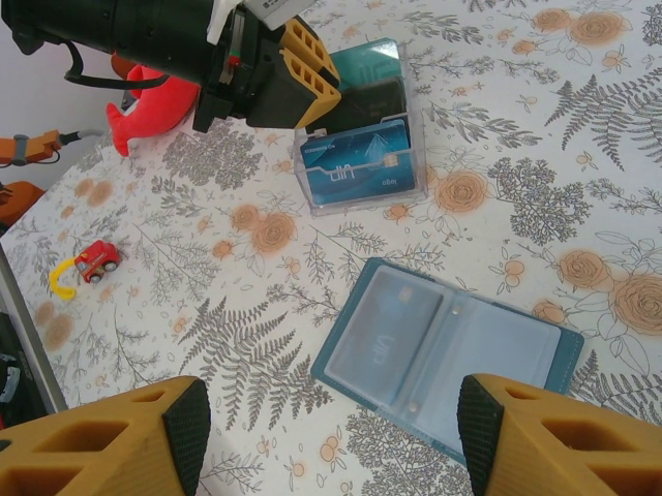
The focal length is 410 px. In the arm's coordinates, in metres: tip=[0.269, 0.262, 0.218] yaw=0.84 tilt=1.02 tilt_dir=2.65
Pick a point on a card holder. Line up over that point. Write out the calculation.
Card holder: at (445, 352)
Where the gripper would land: (447, 445)
Gap right in the image: about 0.007 m
Gap up in the image: about 0.056 m
Image right, in the arm's axes = (cos(yaw), sin(yaw)) = (cos(0.84), sin(0.84)) = (0.667, 0.745)
Image up, in the arm's axes = (-sin(yaw), cos(yaw)) = (-0.745, 0.667)
Move = gap right * image right + gap up * image up = 0.007 * (0.667, 0.745) + 0.056 * (-0.745, 0.667) = (-0.037, 0.043) m
Goal = tip + move = (0.269, 0.262) + (-0.037, 0.043) = (0.232, 0.305) m
Length of the move = sqrt((-0.037)^2 + 0.043^2) = 0.057 m
Already lined up (within 0.02 m)? 0.057 >= 0.02, so no
